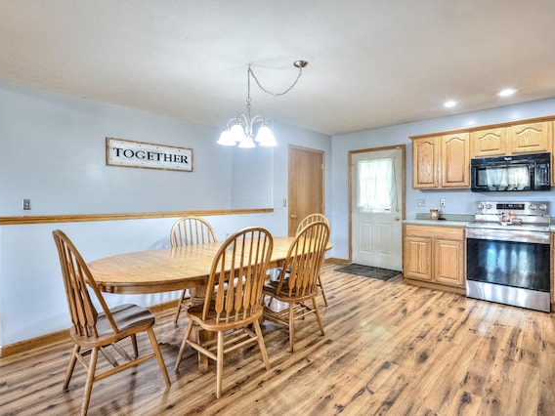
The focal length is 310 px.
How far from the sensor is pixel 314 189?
526 centimetres

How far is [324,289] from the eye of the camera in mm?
3923

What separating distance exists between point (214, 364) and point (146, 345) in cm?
67

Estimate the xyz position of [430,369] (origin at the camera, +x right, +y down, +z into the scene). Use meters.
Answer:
(1.03, 1.09, 2.11)

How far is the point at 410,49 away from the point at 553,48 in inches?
41.6

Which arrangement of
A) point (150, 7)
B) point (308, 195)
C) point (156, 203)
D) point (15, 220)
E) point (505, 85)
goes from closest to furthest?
point (150, 7)
point (15, 220)
point (505, 85)
point (156, 203)
point (308, 195)

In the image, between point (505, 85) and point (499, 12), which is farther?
point (505, 85)

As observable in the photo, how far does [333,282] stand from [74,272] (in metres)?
3.23

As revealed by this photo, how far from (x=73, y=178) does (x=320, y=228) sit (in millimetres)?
2858

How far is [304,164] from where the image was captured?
505 cm

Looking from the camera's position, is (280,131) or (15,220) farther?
(280,131)

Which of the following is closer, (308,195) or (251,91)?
(251,91)

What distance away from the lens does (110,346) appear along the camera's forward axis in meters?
2.35

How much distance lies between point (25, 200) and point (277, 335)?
280cm

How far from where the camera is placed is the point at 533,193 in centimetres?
363

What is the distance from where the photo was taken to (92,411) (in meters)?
1.73

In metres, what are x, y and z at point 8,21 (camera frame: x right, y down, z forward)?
(-1.68, -1.16, 1.98)

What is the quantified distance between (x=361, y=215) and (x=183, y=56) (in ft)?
12.4

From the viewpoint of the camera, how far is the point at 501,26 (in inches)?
79.5

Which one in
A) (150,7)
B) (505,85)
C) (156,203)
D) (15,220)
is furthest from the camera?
(156,203)

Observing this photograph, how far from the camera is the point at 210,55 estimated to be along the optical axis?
2.42 meters

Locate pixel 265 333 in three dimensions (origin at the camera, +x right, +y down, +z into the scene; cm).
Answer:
(-10, 107, 268)

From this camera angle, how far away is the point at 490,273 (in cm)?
343
